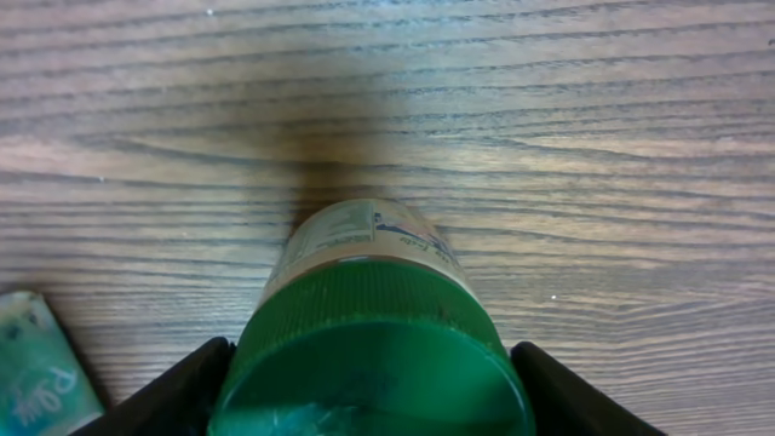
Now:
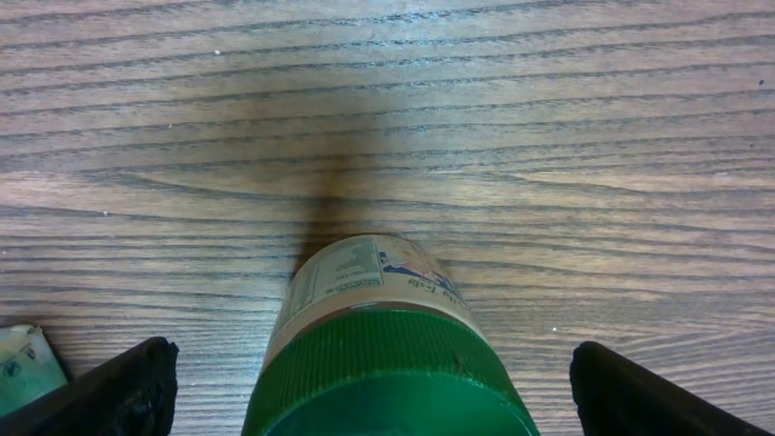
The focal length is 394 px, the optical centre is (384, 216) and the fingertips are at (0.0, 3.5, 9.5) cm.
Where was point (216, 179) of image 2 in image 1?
[211, 144]
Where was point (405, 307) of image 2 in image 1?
[393, 260]
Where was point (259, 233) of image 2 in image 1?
[256, 199]
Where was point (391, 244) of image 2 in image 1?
[388, 206]
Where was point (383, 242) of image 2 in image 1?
[379, 205]
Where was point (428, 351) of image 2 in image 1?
[411, 300]
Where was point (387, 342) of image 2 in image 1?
[371, 290]
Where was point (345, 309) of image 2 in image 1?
[333, 261]
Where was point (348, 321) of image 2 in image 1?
[334, 271]
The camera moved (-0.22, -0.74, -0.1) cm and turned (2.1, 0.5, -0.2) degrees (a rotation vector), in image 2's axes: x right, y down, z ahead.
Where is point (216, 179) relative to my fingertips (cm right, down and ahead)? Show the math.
Match in image 1: (211, 144)
Lens distortion: small
Corrected for the turn = (211, 144) rotated by (-2.1, -0.5, 0.2) degrees = (208, 158)
Disparity in y = 158 - 179 = -21 px
Pixels from centre = 158 - 216 = -58 px
Depth = (focal length * move down - pixels from centre * move ahead) / disparity = (394 * (-0.74) - (-58) * (-0.1)) / (-21) = (-291.56 - 5.8) / (-21) = -297.36 / (-21) = 14.2 cm
Right of the camera = (x - centre x) * depth / focal length = (216 - 384) * 14.2 / 394 = -6.1 cm
Down from the camera = (y - centre y) * depth / focal length = (179 - 216) * 14.2 / 394 = -1.3 cm
From the fingertips = (right, down, depth) - fingertips = (-6.1, -1.3, 14.2) - (0.0, 3.5, 9.5) = (-6.1, -4.8, 4.7) cm
Between the fingers? no
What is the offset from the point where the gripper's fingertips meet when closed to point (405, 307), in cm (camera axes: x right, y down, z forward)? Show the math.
Match in image 1: (393, 260)
Lens distortion: small
Corrected for the turn = (393, 260) rotated by (-2.1, -0.5, 0.2) degrees = (389, 275)
Disparity in y = 275 - 307 = -32 px
Pixels from centre = 275 - 216 = 59 px
Depth = (focal length * move down - pixels from centre * move ahead) / disparity = (394 * (-0.74) - 59 * (-0.1)) / (-32) = (-291.56 - (-5.9)) / (-32) = -285.66 / (-32) = 8.9 cm
Right of the camera = (x - centre x) * depth / focal length = (405 - 384) * 8.9 / 394 = 0.5 cm
Down from the camera = (y - centre y) * depth / focal length = (307 - 216) * 8.9 / 394 = 2.1 cm
From the fingertips = (right, down, depth) - fingertips = (0.5, 2.1, 8.9) - (0.0, 3.5, 9.5) = (0.5, -1.4, -0.6) cm
Between the fingers? maybe
